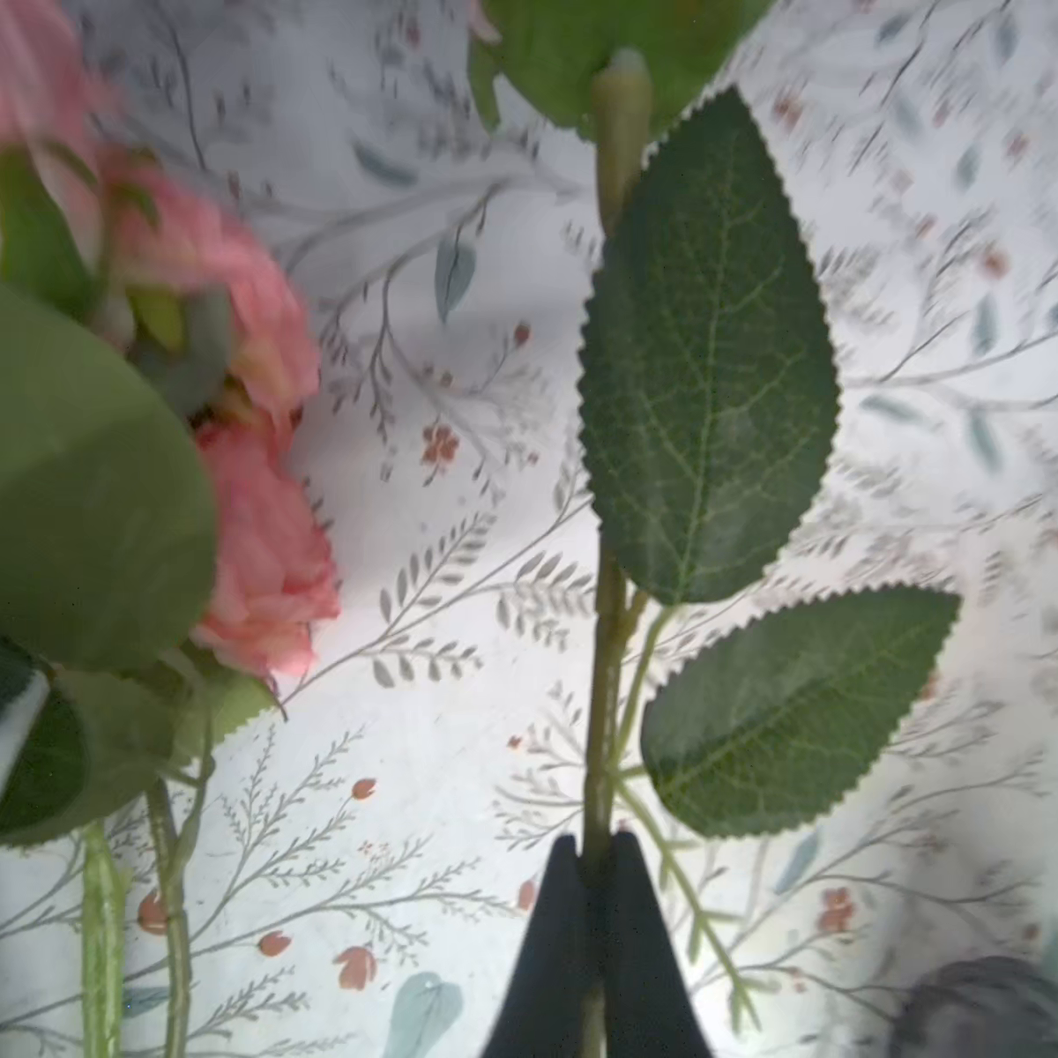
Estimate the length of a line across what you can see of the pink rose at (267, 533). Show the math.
Physical size ≈ 5.9 cm
Opposite edges: (265, 674), (270, 436)
Size in the image = √((270 − 265)² + (674 − 436)²) = 238 px
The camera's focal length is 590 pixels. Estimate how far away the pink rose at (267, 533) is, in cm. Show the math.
Distance from the camera = focal length × physical size / size in the image = 590 × 5.9 / 238 = 14.6 cm
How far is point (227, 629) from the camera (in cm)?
14.0
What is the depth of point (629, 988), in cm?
6.5
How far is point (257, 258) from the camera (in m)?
0.152
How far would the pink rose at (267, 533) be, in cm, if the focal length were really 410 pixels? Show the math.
Distance from the camera = focal length × physical size / size in the image = 410 × 5.9 / 238 = 10.2 cm
